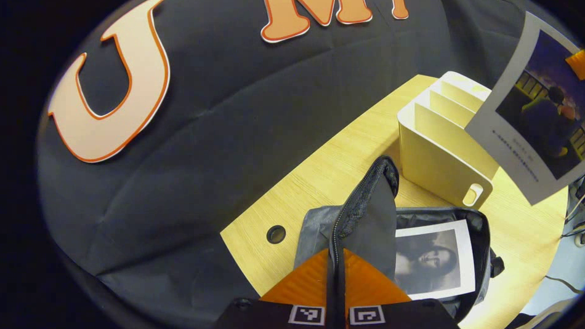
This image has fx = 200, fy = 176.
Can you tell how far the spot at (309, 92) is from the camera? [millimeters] About 482 millimeters.
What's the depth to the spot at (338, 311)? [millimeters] Maybe 61 millimeters.
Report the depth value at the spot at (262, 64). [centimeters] About 35.0 centimeters from the camera.
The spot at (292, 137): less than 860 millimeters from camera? yes
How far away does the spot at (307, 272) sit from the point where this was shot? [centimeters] It's roughly 9.9 centimeters from the lens.
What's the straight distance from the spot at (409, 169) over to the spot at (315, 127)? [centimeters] About 30.4 centimeters apart.
